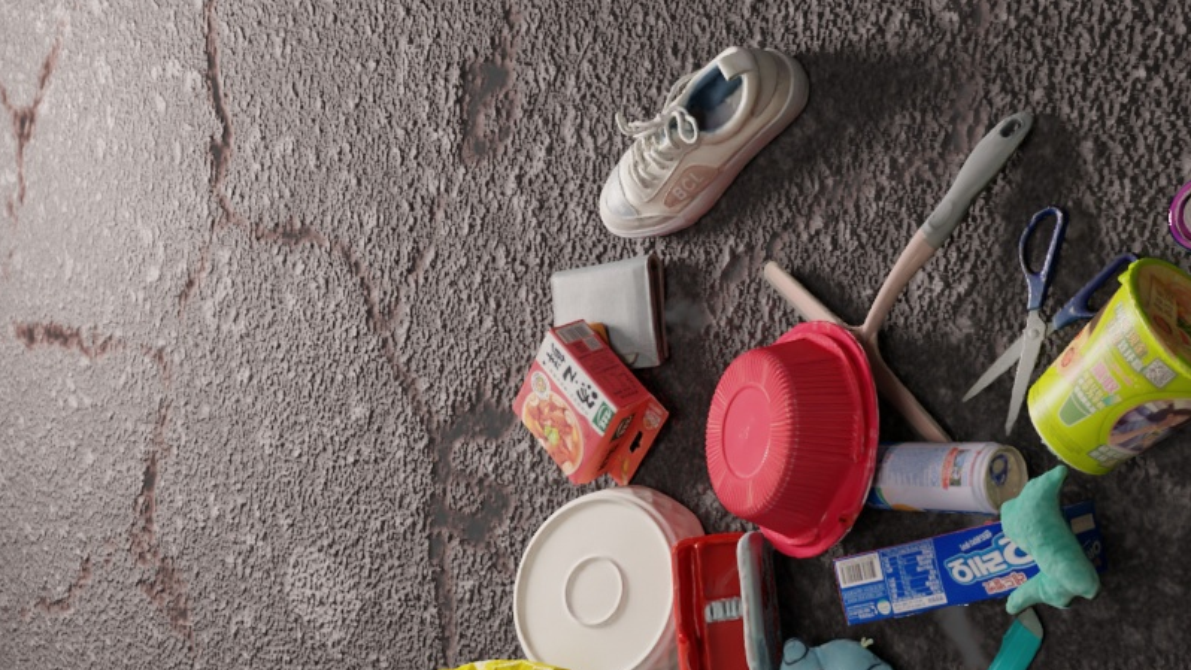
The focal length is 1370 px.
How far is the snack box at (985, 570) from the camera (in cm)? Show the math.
Edges: (841, 596), (1100, 536)
True size ≈ 20.0 cm
Size in pixels = √((1100 - 841)² + (596 - 536)²) = 266 px
Depth = focal length · true size / size in pixels = 1370 · 20.0 / 266 = 103.0 cm
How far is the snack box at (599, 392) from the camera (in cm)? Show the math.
Edges: (541, 343), (639, 465)
True size ≈ 14.4 cm
Size in pixels = √((639 - 541)² + (465 - 343)²) = 156 px
Depth = focal length · true size / size in pixels = 1370 · 14.4 / 156 = 126.5 cm
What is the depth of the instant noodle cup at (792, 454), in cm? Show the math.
Edges: (801, 322), (801, 557)
True size ≈ 18.8 cm
Size in pixels = 557 - 322 = 235 px
Depth = focal length · true size / size in pixels = 1370 · 18.8 / 235 = 109.6 cm
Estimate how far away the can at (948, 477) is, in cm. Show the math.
Edges: (873, 478), (1028, 478)
True size ≈ 11.7 cm
Size in pixels = 1028 - 873 = 155 px
Depth = focal length · true size / size in pixels = 1370 · 11.7 / 155 = 103.4 cm
